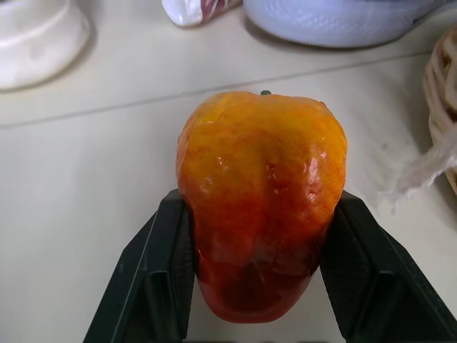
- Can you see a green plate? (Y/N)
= N
- How long is it, the red-orange fruit at (260, 200)? Answer in cm. No need to be exact. Number only.
= 7
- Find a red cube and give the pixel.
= No red cube visible
